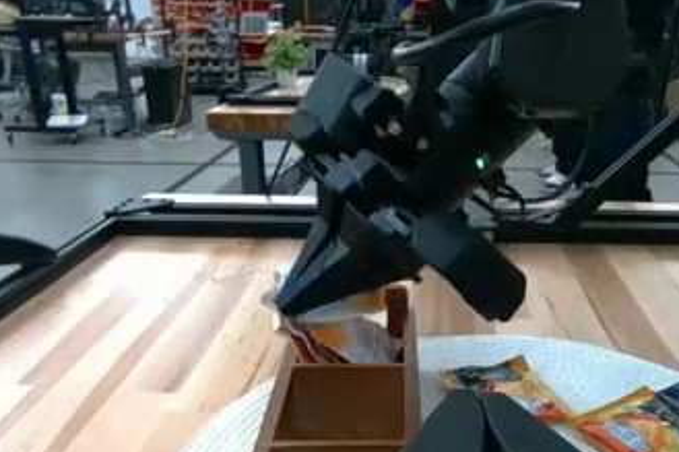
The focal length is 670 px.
- Quick one: fingertip distance to the wooden box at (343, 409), in metres?
= 0.279
